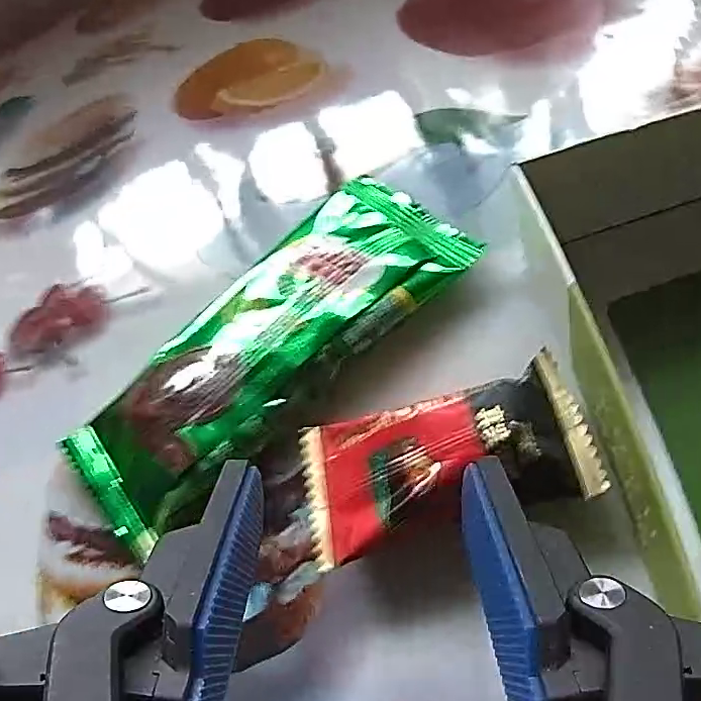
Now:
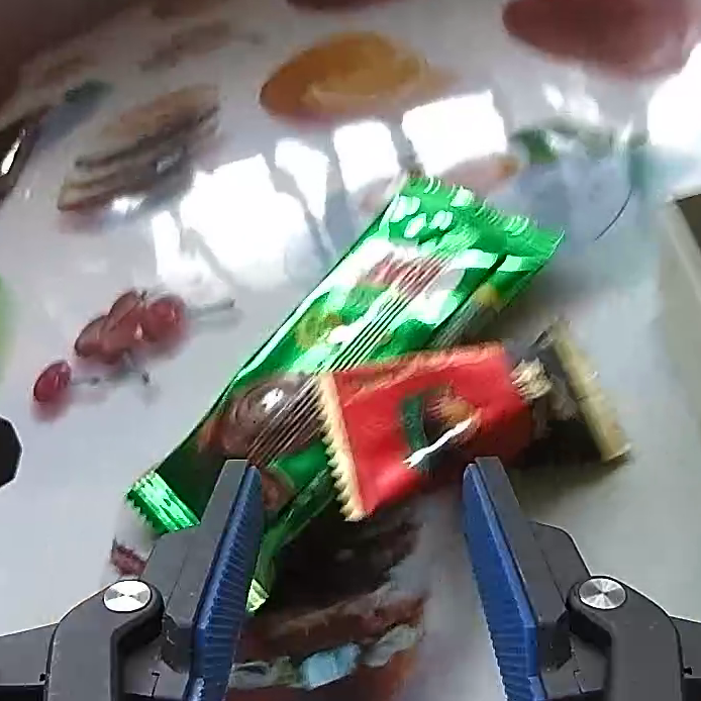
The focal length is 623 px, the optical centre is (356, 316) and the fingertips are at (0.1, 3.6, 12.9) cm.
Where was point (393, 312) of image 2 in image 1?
[310, 303]
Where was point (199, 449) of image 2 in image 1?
[124, 413]
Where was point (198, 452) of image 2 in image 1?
[123, 414]
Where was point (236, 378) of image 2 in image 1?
[158, 354]
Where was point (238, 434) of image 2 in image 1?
[158, 399]
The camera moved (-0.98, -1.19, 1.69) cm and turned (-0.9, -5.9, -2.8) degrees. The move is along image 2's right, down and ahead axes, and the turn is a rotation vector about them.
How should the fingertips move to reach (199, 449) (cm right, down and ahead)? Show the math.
Match in image 1: (124, 413)
Lens distortion: large, but it mostly cancels out here
With the camera's turn undone = (124, 413) rotated by (0.9, 5.9, 2.8) degrees = (191, 391)
Parallax in y = 391 - 449 = -58 px
Pixels from centre = 391 - 316 = 75 px
Depth = (focal length * move down - pixels from centre * move ahead) / parallax = (623 * (-1.19) - 75 * 1.69) / (-58) = (-741.37 - 126.75) / (-58) = -868.12 / (-58) = 15.0 cm
Right of the camera: about -3.9 cm
Down from the camera: about 3.4 cm
Offset = (right, down, depth) - fingertips = (-3.9, 3.4, 15.0) - (0.1, 3.6, 12.9) = (-4.0, -0.2, 2.1) cm
Would the fingertips close on that exact spot? no
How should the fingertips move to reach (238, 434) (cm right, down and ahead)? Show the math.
Match in image 1: (158, 399)
Lens distortion: small
With the camera's turn undone = (158, 399) rotated by (0.9, 5.9, 2.8) degrees = (223, 379)
Parallax in y = 379 - 434 = -55 px
Pixels from centre = 379 - 316 = 63 px
Depth = (focal length * move down - pixels from centre * move ahead) / parallax = (623 * (-1.19) - 63 * 1.69) / (-55) = (-741.37 - 106.47) / (-55) = -847.84 / (-55) = 15.4 cm
Right of the camera = (x - centre x) * depth / focal length = (238 - 356) * 15.4 / 623 = -2.9 cm
Down from the camera = (y - centre y) * depth / focal length = (434 - 316) * 15.4 / 623 = 2.9 cm
Offset = (right, down, depth) - fingertips = (-2.9, 2.9, 15.4) - (0.1, 3.6, 12.9) = (-3.0, -0.7, 2.5) cm
Would the fingertips close on that exact spot? no
